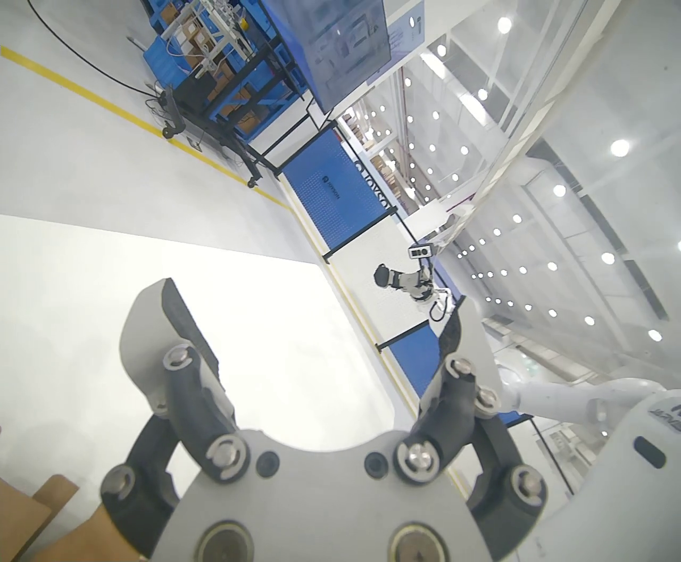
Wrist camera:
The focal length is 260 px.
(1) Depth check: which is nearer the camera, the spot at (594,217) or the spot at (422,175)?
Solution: the spot at (594,217)
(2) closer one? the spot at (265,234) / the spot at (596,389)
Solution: the spot at (596,389)
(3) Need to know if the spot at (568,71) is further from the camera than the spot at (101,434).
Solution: yes
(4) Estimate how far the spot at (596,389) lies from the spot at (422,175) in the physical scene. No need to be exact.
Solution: 6.6 m
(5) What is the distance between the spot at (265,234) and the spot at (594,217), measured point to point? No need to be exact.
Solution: 4.9 m
